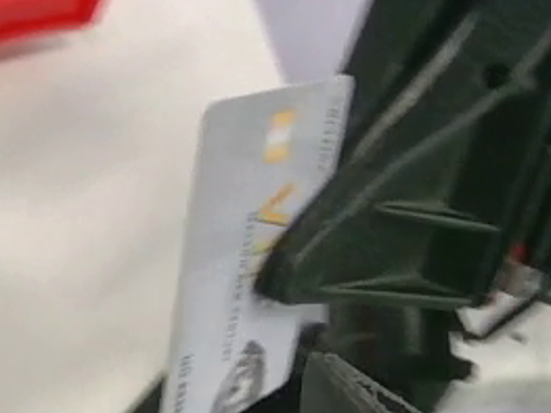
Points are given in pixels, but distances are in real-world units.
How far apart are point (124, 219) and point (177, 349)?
329mm

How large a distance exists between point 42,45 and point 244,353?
32.2 cm

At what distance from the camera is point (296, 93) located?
17.6 centimetres

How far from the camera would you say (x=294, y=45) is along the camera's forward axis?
784 millimetres

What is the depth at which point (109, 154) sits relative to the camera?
0.49 meters

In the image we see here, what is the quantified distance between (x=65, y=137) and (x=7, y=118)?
0.05 meters

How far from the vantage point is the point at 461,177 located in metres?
0.22

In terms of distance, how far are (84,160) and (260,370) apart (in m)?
0.30

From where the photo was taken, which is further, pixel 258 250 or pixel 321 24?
pixel 321 24

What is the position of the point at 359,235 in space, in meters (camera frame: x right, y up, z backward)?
(0.018, -0.007, -0.194)

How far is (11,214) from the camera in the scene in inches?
15.79

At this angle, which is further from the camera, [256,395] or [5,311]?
[5,311]

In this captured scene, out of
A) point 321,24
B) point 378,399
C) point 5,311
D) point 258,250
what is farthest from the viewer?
point 321,24

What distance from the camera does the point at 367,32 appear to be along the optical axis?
22.3cm

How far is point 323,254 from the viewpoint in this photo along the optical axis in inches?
7.33

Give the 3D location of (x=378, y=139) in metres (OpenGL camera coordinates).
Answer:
(0.023, 0.016, -0.201)

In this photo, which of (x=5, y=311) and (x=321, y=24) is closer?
(x=5, y=311)

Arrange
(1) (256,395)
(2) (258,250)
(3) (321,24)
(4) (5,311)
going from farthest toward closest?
(3) (321,24) → (4) (5,311) → (1) (256,395) → (2) (258,250)

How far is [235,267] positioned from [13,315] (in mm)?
244

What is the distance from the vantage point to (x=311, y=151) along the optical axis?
18.6cm

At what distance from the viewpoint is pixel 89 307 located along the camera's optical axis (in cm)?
44.2

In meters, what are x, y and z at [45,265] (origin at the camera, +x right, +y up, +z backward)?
(-0.122, -0.030, -0.416)
